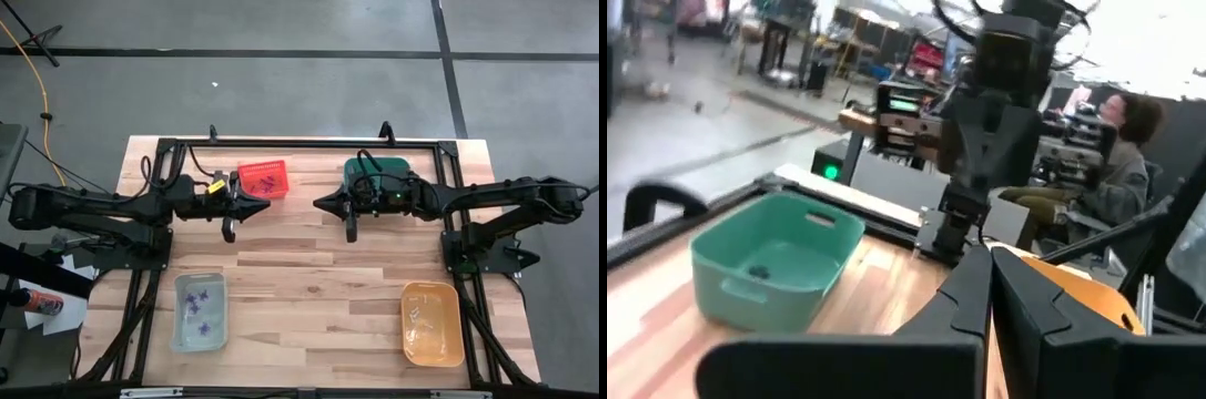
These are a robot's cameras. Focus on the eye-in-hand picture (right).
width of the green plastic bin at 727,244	17.7 centimetres
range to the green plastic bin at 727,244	42.9 centimetres
